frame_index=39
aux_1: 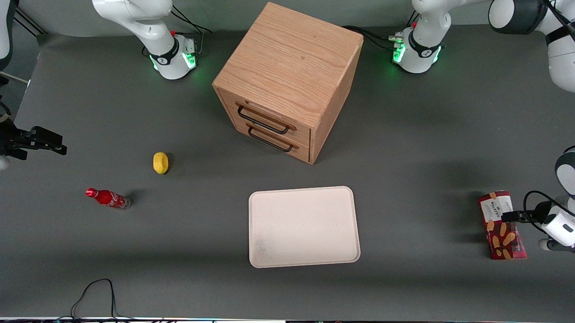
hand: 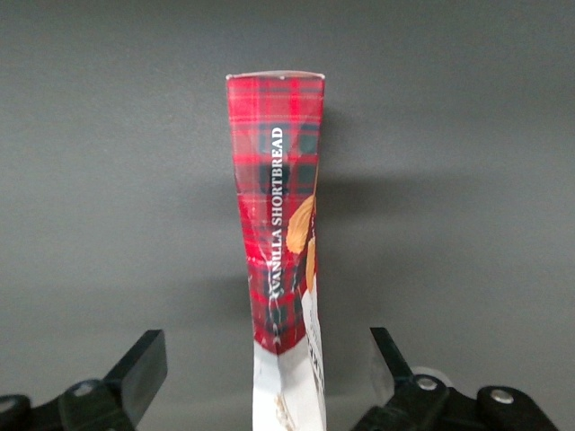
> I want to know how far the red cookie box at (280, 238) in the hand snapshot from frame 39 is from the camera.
roughly 15.5 cm
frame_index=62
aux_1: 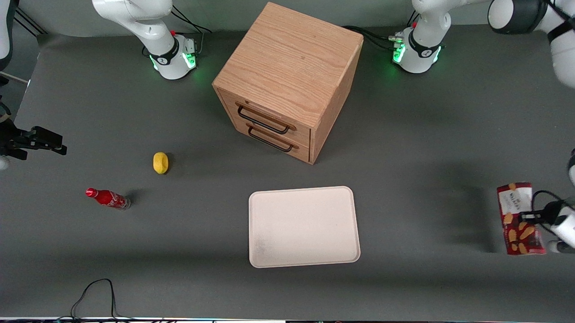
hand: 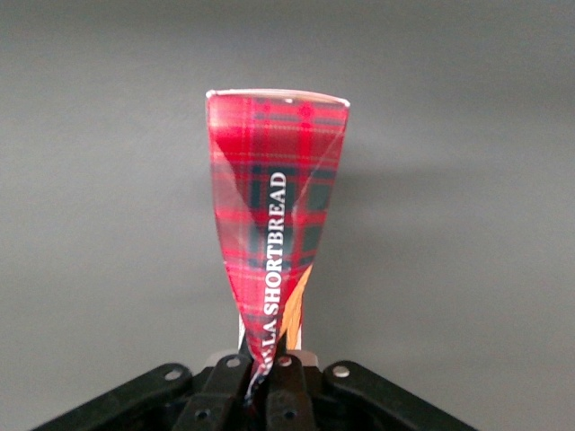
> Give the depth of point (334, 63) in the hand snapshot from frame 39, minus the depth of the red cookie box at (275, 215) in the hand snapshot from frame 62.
13.6 cm
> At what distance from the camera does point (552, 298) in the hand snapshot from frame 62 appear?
roughly 33.2 cm
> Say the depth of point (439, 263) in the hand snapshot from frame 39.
roughly 26.9 cm
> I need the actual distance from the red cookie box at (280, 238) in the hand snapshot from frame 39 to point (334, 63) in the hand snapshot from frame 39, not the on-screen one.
roughly 14.8 cm
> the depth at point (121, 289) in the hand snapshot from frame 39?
roughly 27.0 cm
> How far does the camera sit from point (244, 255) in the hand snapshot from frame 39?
roughly 26.6 cm
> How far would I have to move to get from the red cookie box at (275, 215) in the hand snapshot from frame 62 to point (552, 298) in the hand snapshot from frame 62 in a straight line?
roughly 35.1 cm
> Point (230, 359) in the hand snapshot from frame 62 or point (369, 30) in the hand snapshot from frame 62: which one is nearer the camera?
point (230, 359) in the hand snapshot from frame 62
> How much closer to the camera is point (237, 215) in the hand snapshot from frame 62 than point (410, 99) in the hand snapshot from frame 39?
14.0 cm
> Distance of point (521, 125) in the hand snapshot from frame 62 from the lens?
roughly 29.6 cm
